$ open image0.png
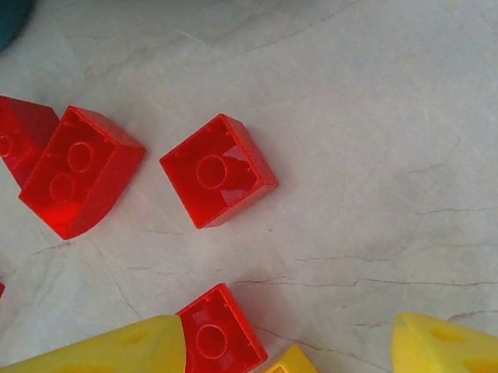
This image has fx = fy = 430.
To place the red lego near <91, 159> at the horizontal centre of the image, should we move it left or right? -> right
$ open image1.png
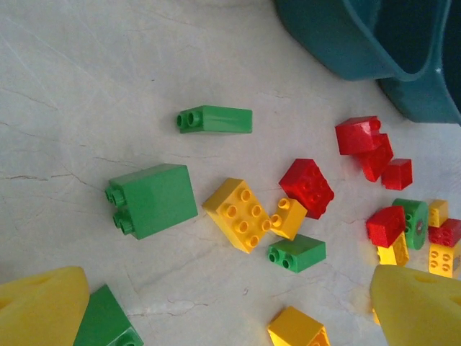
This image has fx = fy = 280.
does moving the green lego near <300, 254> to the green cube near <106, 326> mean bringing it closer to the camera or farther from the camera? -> closer
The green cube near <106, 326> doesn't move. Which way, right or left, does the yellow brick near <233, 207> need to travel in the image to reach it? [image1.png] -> left
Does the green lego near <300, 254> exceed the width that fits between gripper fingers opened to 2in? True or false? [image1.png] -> False.
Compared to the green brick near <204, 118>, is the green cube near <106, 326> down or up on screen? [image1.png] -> down
